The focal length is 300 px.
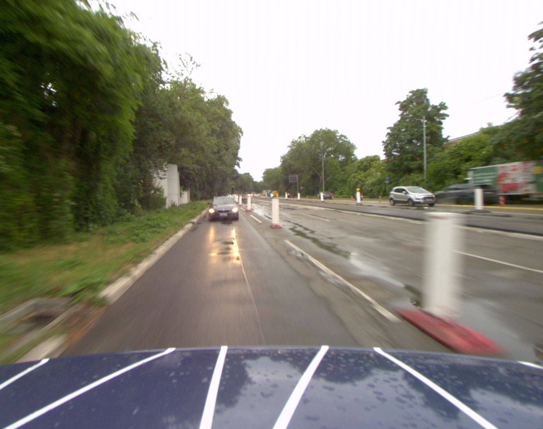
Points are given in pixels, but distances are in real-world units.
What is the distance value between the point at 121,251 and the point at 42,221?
7.07 ft

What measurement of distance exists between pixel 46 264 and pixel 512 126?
3735 cm

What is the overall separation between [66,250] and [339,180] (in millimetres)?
69009

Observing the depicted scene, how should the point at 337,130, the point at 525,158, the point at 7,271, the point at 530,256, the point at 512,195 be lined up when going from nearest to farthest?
the point at 7,271 < the point at 530,256 < the point at 512,195 < the point at 525,158 < the point at 337,130

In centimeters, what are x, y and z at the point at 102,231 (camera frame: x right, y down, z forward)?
(-671, 69, 1088)

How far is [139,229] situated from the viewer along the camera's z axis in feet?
33.6

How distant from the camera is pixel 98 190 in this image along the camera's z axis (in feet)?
32.9

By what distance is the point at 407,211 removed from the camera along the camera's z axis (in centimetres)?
2211

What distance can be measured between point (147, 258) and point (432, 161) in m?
39.9

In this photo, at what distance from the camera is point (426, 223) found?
15.5 m

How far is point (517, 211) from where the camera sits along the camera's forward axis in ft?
65.0

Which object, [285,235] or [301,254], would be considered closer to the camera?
[301,254]

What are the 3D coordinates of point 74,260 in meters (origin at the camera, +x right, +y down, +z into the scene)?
(-4.33, 1.02, 5.96)

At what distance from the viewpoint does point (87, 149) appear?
33.7 ft

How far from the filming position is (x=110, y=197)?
38.8ft

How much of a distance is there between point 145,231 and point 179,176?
898 inches

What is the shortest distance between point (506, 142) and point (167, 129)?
89.8 ft

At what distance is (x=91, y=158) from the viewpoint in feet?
32.5

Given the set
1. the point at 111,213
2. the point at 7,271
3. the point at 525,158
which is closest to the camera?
the point at 7,271

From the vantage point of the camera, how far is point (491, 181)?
1009 inches

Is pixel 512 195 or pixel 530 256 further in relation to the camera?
pixel 512 195

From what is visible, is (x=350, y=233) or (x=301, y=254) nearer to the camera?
(x=301, y=254)

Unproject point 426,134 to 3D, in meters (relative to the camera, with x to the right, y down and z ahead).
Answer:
(18.50, -10.00, 39.74)
